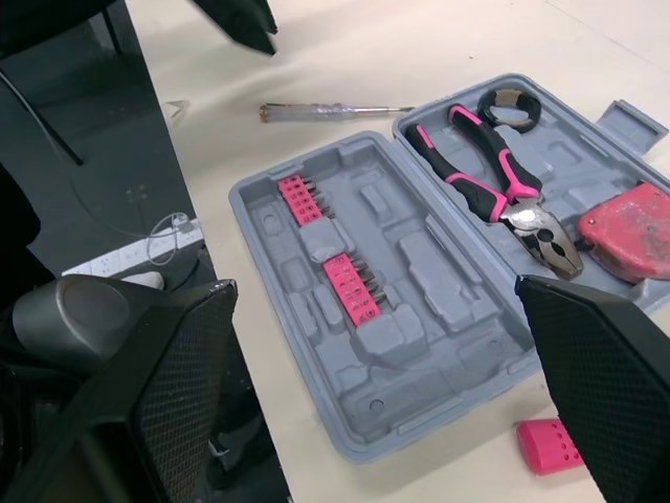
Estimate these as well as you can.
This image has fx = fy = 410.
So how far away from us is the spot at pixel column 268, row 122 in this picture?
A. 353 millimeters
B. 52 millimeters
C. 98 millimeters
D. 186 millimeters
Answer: A.
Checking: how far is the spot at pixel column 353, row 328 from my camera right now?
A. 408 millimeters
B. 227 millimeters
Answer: B.
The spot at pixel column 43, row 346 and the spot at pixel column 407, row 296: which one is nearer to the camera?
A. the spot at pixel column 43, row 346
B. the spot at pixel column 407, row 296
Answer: B.
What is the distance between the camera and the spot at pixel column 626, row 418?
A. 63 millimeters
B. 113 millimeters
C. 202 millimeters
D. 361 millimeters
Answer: A.
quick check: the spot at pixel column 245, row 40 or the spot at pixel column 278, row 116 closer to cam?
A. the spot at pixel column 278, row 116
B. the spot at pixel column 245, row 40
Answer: B.
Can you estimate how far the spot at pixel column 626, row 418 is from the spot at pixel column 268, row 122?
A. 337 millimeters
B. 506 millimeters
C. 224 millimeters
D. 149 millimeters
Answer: A.
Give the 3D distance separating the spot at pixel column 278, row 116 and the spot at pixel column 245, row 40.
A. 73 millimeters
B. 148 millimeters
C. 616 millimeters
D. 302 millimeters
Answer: A.
